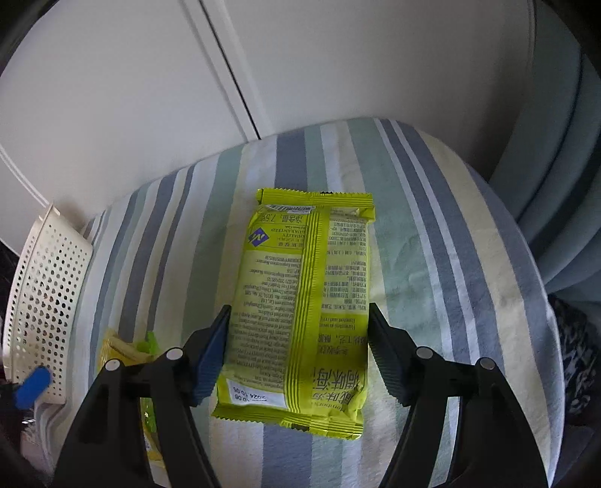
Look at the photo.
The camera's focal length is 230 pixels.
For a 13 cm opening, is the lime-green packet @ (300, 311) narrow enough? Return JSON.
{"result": true}
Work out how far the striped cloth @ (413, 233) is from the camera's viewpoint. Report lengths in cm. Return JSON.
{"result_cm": 15.7}
